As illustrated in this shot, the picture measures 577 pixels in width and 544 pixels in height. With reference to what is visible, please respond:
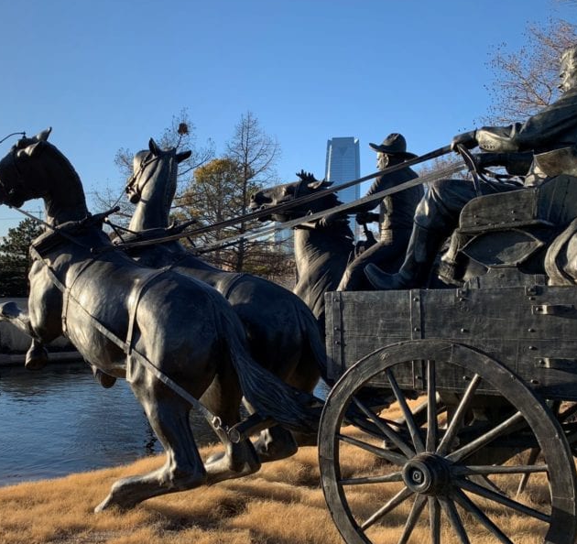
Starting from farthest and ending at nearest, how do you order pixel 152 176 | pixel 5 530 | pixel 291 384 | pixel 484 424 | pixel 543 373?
1. pixel 152 176
2. pixel 291 384
3. pixel 5 530
4. pixel 484 424
5. pixel 543 373

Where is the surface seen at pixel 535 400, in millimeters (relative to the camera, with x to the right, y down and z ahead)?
(1051, 547, 2752)

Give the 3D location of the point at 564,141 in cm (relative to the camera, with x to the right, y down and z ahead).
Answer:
(150, -71, 348)

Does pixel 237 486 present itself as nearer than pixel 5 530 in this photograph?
No

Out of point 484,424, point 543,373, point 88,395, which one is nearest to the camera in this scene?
point 543,373

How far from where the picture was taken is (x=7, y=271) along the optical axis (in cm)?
2656

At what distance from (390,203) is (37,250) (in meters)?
3.43

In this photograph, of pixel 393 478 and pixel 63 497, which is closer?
pixel 393 478

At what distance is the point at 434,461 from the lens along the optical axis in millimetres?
3038

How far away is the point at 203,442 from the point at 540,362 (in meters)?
7.96

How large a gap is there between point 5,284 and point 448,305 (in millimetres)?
27122

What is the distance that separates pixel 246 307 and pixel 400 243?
2.26 meters

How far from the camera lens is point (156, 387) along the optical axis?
417cm

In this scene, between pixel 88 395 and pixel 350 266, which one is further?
pixel 88 395

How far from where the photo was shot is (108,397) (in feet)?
46.6

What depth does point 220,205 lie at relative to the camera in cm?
2255

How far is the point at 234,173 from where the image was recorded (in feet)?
75.9

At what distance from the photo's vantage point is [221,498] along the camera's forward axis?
191 inches

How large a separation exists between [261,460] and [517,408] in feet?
8.69

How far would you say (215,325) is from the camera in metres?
4.22

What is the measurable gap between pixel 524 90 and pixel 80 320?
40.0 feet

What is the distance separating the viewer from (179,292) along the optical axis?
4.25m

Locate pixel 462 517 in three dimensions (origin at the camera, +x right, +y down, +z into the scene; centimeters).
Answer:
(121, 172, 454)
